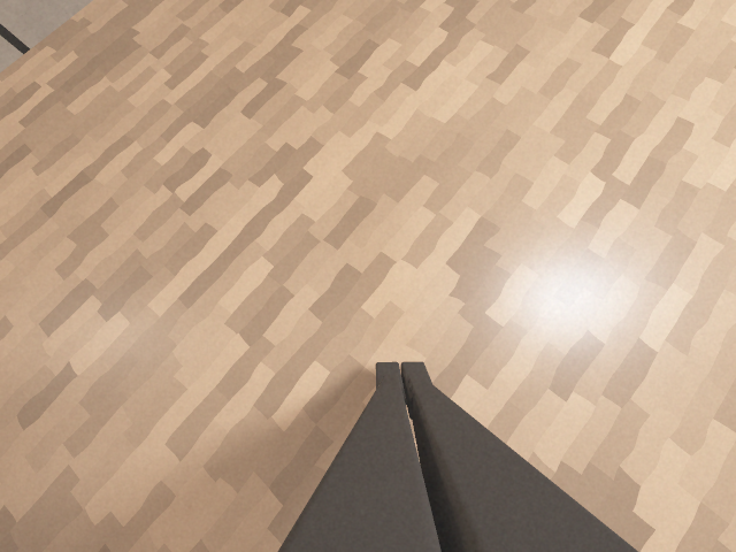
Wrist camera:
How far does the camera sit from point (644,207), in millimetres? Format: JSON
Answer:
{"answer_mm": 141}
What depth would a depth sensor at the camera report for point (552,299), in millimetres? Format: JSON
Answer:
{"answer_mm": 133}
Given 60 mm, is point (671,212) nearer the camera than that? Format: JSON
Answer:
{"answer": false}
